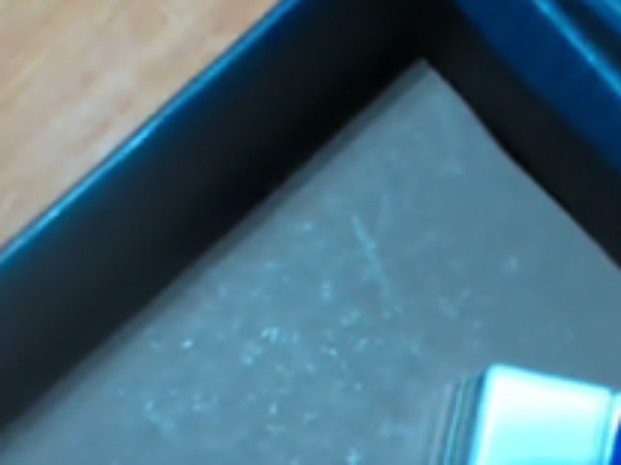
[request] I want to know how far the point at (x=448, y=178) is from the camera. Measure in metres. Round it.
[reply] Approximately 0.25 meters
[request] Depth estimate for the point at (x=391, y=121), please. Measure in metres. Round it.
[reply] Approximately 0.26 meters
[request] How much distance separates the camera from the point at (x=142, y=223)? Measure in metres. Round it.
[reply] Approximately 0.22 meters
